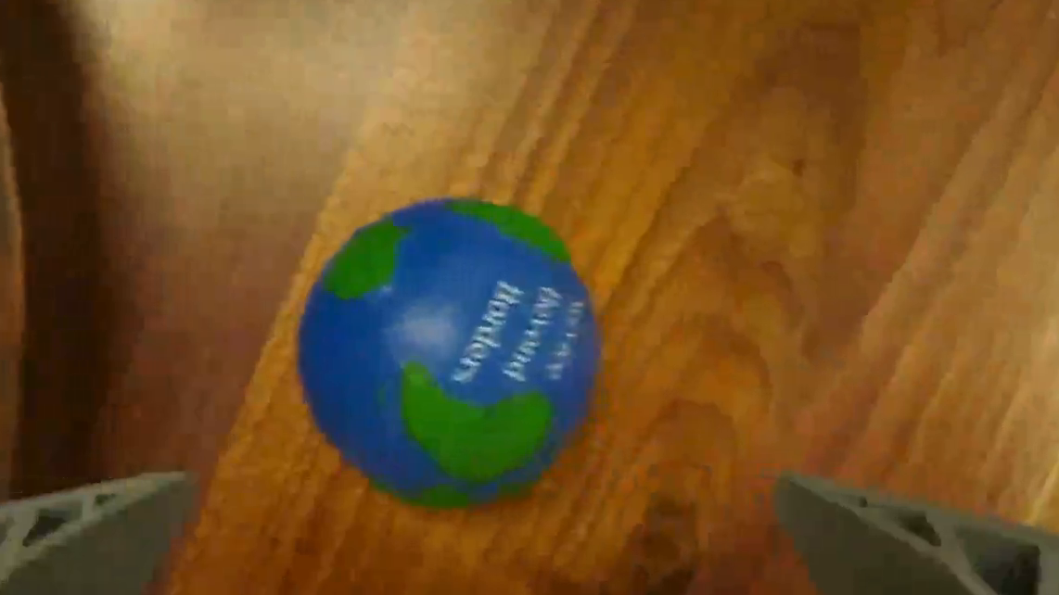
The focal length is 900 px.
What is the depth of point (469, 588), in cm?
23.1
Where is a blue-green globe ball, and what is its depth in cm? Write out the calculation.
Location: (445, 327)
Endpoints: (409, 207), (489, 500)
Size in pixels = √((489 − 409)² + (500 − 207)²) = 304 px
Actual size ≈ 6.0 cm
Depth = focal length × actual size / size in pixels = 900 × 6.0 / 304 = 17.8 cm
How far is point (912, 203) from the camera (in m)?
0.237
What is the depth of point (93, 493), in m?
0.096
